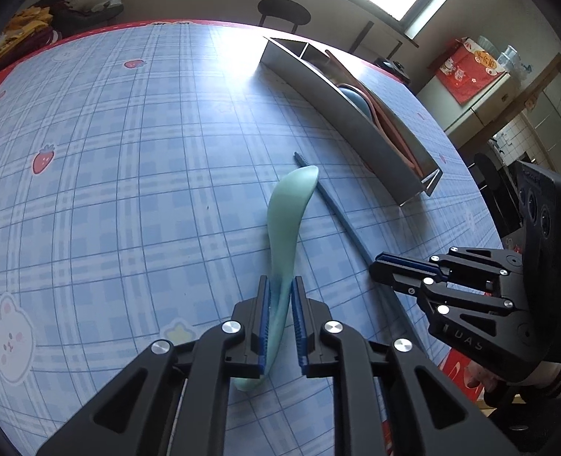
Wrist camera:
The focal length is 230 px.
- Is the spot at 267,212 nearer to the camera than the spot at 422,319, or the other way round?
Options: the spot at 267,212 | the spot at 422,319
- the spot at 267,212
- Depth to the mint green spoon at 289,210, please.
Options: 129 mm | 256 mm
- 129 mm
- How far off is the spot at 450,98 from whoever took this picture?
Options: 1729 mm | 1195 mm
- 1195 mm
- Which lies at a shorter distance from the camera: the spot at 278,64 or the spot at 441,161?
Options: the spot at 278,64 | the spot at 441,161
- the spot at 278,64
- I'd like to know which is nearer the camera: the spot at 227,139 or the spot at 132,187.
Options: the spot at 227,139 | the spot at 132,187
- the spot at 132,187
